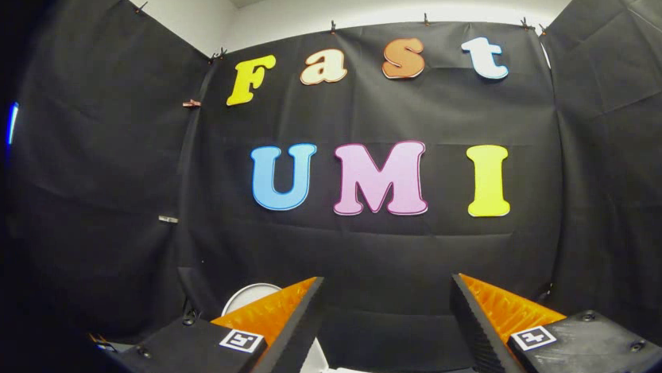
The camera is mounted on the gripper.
Given point (248, 188) and point (491, 137), return the one closer to the camera.

point (491, 137)

Point (389, 23) closer than point (561, 157)?

no

I need the actual distance from point (491, 137) to point (437, 248), not the on-screen one. Report lengths in mm. Just the number.

510

Please compute the straight-line distance between point (389, 23) and point (259, 124). Report lengths in mm. Just the number.

911

quick q: point (404, 21) farther from cam than point (437, 248)?

yes

Estimate the distance from the camera to point (259, 124). Report lengths in mm. Just the number.

1211

